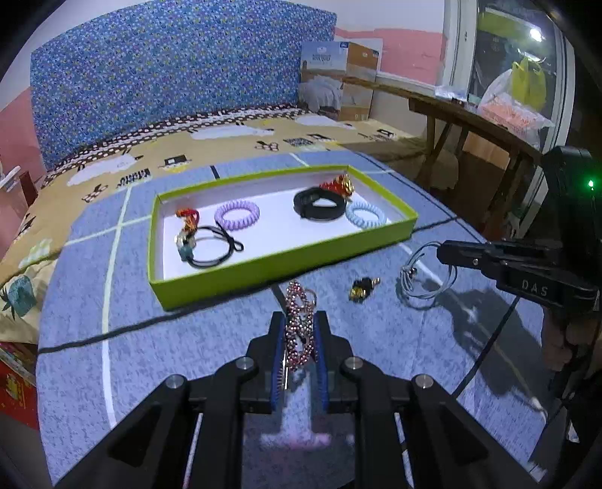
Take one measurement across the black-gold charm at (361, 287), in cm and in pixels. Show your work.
Real size ≈ 2.5 cm
Endpoints: (351, 300), (369, 278)
Size in the image = √((369 - 351)² + (300 - 278)²) = 28 px
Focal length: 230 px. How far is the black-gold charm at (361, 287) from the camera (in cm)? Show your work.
Depth = focal length · real size / size in the image = 230 · 2.5 / 28 = 20.5 cm
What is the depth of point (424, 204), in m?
0.335
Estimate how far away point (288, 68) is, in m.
1.124
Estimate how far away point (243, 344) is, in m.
0.153
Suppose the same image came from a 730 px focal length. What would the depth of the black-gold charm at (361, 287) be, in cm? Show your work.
Depth = focal length · real size / size in the image = 730 · 2.5 / 28 = 65.2 cm
